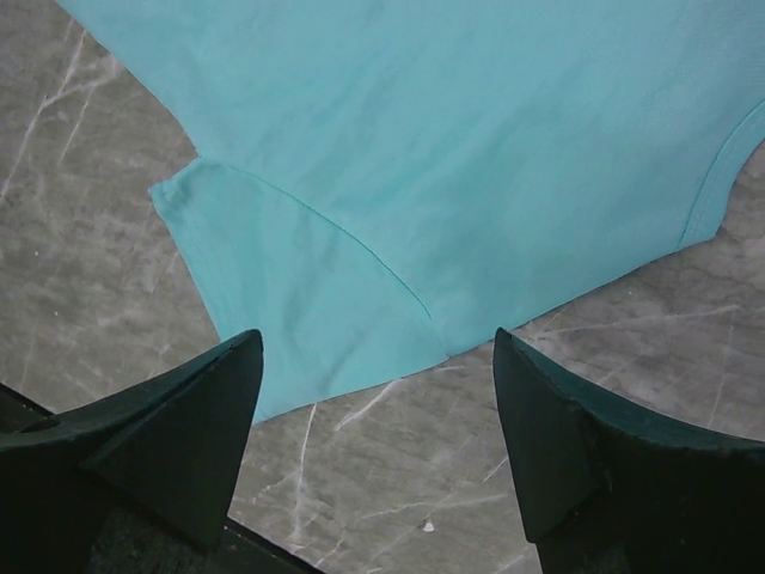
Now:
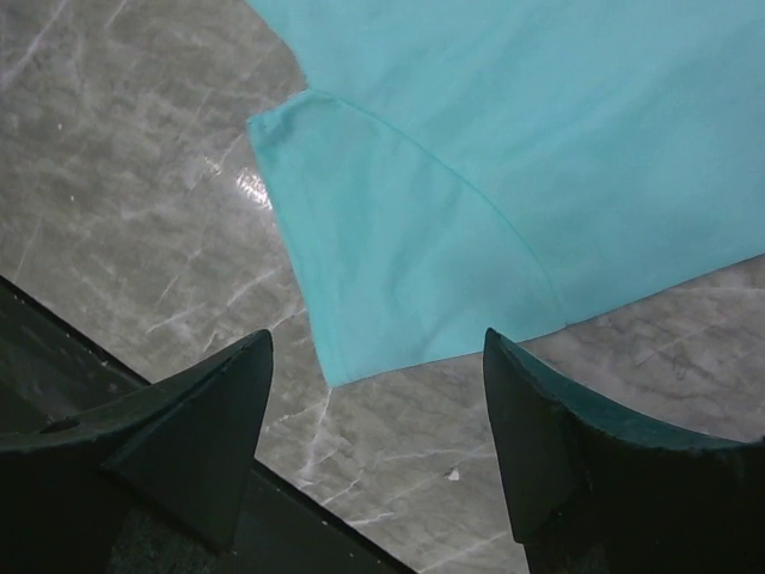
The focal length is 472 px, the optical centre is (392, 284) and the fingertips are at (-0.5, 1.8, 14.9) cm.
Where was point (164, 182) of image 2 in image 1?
[128, 289]
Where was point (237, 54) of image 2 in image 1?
[168, 169]
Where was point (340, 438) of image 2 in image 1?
[319, 502]
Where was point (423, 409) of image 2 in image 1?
[388, 467]
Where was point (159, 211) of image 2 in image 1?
[128, 315]
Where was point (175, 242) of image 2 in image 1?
[146, 340]
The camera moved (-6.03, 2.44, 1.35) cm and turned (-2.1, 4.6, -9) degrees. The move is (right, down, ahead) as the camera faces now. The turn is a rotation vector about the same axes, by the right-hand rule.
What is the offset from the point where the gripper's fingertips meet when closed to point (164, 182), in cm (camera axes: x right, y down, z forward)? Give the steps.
Match in image 1: (128, 289)
Lens distortion: small
Corrected for the turn = (128, 289) rotated by (2.1, -4.6, 9) degrees = (79, 225)
Disparity in x = 79 - 164 = -85 px
Pixels from centre = 79 - 392 = -313 px
Depth = (focal length * move right - pixels from centre * move ahead) / disparity = (472 * (-6.03) - (-313) * 1.35) / (-85) = (-2846.16 - (-422.55)) / (-85) = -2423.61 / (-85) = 28.5 cm
Right of the camera = (x - centre x) * depth / focal length = (164 - 392) * 28.5 / 472 = -13.8 cm
Down from the camera = (y - centre y) * depth / focal length = (182 - 284) * 28.5 / 472 = -6.2 cm
Offset = (right, down, depth) - fingertips = (-13.8, -6.2, 28.5) - (-0.5, 1.8, 14.9) = (-13.3, -8.0, 13.6) cm
Between the fingers? no
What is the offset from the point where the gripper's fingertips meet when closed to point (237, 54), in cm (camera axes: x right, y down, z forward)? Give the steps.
Match in image 1: (168, 169)
Lens distortion: small
Corrected for the turn = (168, 169) rotated by (2.1, -4.6, 9) degrees = (141, 107)
Disparity in x = 141 - 237 = -96 px
Pixels from centre = 141 - 392 = -251 px
Depth = (focal length * move right - pixels from centre * move ahead) / disparity = (472 * (-6.03) - (-251) * 1.35) / (-96) = (-2846.16 - (-338.85)) / (-96) = -2507.31 / (-96) = 26.1 cm
Right of the camera ~ -8.7 cm
Down from the camera ~ -12.9 cm
Offset = (right, down, depth) - fingertips = (-8.7, -12.9, 26.1) - (-0.5, 1.8, 14.9) = (-8.2, -14.7, 11.2) cm
Between the fingers? no
